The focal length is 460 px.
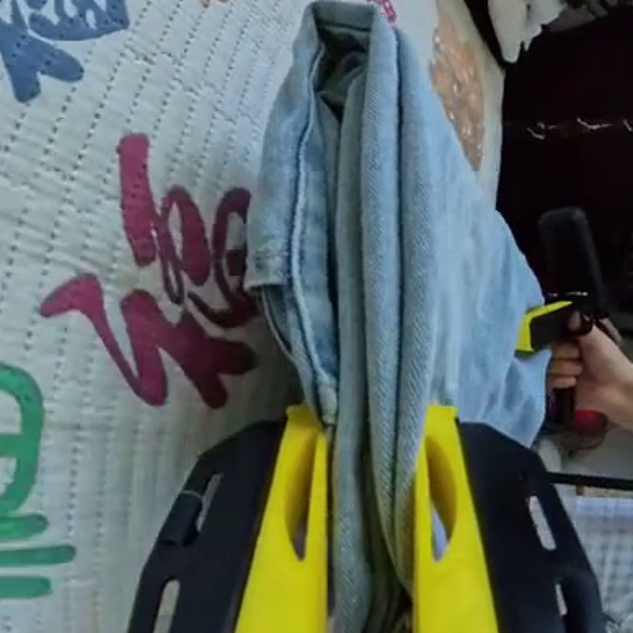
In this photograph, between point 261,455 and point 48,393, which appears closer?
point 261,455

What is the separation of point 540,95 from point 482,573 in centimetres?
82.9

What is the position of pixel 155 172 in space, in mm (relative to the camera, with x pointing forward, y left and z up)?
(165, 60, 55)

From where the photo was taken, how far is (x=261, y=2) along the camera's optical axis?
8.06 inches

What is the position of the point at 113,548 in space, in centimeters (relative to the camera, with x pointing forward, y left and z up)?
(14.6, 7.8, -8.2)

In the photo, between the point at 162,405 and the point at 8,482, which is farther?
the point at 162,405

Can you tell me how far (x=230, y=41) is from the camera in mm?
190

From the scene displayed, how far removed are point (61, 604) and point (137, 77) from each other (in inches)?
7.42

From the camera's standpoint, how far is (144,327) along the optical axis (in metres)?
0.163

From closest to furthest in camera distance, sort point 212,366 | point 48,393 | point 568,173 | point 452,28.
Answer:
point 48,393 < point 212,366 < point 452,28 < point 568,173

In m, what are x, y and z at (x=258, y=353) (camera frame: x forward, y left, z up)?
(0.207, 0.027, -0.016)

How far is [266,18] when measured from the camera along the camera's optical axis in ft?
0.686

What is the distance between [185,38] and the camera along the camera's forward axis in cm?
17.0

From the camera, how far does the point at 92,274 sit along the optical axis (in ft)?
0.479

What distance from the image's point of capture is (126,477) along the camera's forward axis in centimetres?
15.6

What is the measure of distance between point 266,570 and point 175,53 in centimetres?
18.4

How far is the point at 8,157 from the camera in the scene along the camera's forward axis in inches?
4.75

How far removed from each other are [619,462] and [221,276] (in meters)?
1.259

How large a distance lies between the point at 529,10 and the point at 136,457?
0.626 m

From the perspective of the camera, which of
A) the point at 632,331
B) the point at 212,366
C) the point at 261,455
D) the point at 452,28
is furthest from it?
the point at 632,331

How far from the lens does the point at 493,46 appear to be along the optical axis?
0.548 m

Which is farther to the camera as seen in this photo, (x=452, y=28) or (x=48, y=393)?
(x=452, y=28)
